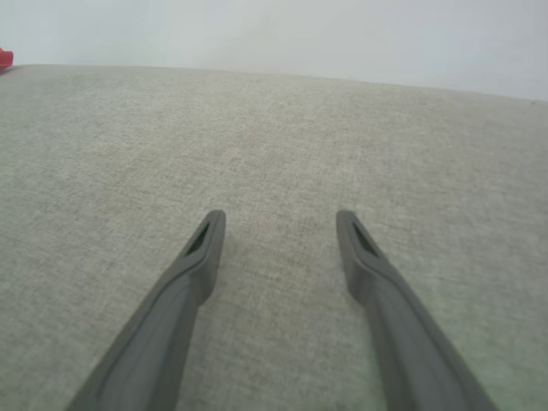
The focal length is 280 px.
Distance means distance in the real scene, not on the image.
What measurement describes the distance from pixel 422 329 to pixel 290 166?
0.321ft

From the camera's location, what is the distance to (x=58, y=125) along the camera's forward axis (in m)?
0.195

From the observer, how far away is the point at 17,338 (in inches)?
3.43

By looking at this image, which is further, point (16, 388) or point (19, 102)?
point (19, 102)

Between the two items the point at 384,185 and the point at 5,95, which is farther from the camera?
the point at 5,95

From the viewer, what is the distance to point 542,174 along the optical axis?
0.135 metres

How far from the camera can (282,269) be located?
0.100m

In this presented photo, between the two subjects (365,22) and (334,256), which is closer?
(334,256)

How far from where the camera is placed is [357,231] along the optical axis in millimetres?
94

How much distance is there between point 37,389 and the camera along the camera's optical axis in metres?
0.077

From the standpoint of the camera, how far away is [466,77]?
38.1cm

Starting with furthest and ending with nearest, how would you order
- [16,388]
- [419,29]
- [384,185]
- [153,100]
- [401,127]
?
[419,29], [153,100], [401,127], [384,185], [16,388]

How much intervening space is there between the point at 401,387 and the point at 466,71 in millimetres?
460

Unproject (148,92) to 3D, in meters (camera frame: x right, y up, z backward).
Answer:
(-0.109, 0.098, -0.239)

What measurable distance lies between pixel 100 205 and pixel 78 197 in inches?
0.59

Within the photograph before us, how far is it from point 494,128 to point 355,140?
0.097m

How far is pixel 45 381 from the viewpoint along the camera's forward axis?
0.078 meters

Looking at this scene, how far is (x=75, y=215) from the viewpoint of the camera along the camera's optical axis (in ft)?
0.411

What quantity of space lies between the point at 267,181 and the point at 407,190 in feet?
0.216

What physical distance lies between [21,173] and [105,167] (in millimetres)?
49

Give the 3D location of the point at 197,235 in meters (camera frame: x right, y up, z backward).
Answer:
(-0.025, -0.010, -0.093)

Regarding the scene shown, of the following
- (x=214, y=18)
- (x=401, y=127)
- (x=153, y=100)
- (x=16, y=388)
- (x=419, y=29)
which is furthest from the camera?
(x=214, y=18)

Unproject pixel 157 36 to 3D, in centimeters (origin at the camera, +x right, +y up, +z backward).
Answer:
(-21.1, 30.8, -49.7)
